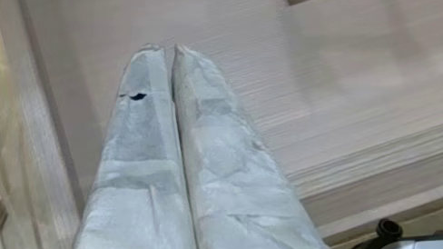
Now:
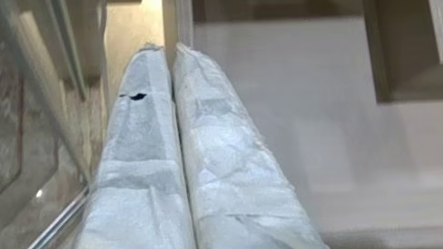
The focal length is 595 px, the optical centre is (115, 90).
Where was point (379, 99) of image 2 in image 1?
out of view
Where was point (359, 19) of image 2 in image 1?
out of view
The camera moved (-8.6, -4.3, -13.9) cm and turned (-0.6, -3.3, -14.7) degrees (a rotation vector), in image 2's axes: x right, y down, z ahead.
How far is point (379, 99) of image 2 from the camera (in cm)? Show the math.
Match in image 1: out of view, so can't triangulate
Depth by eye: about 57.6 cm
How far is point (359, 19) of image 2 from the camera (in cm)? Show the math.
Match in image 1: out of view, so can't triangulate
Depth by eye: about 59.3 cm
